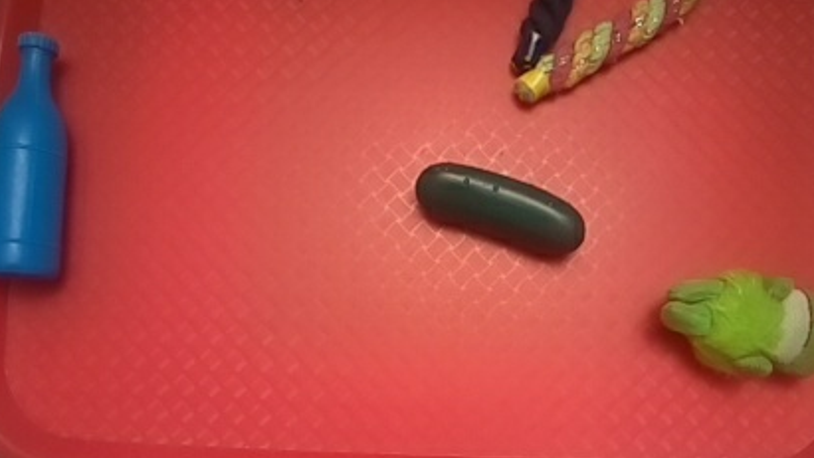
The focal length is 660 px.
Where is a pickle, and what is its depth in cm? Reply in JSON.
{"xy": [502, 209], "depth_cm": 28.1}
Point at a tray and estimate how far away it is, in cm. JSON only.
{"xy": [311, 403], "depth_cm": 29.5}
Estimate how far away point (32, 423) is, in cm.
29.5
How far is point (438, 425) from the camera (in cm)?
29.3
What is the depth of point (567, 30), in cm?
31.0
